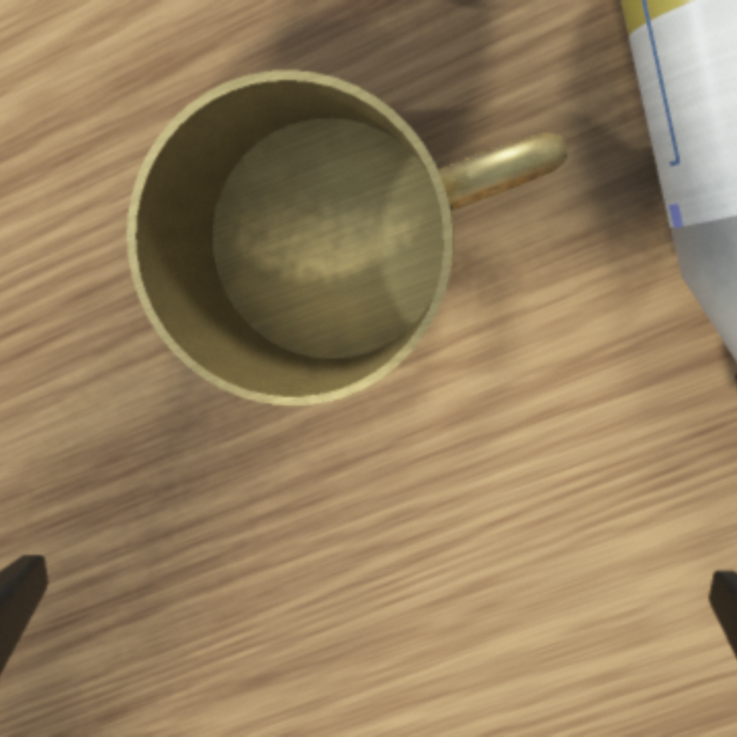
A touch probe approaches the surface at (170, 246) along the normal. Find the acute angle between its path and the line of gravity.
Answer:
About 90°
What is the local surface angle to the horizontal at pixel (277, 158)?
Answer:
About 0°
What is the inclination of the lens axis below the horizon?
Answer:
About 79°
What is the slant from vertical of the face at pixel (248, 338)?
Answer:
About 1°
